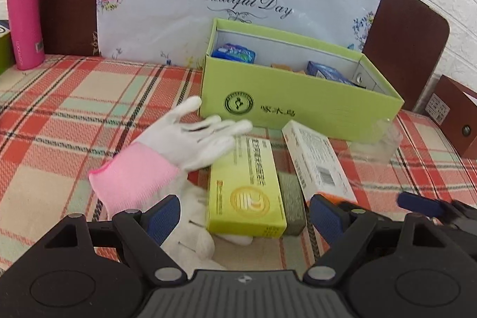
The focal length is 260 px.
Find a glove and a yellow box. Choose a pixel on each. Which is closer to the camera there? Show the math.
Glove: at (177, 150), depth ≈ 25.8 cm
Yellow box: at (244, 188), depth ≈ 23.2 cm
Comparison: 23.2 < 25.8
Closer: yellow box
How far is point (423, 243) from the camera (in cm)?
7.0
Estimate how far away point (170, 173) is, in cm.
21.4
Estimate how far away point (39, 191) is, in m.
0.196
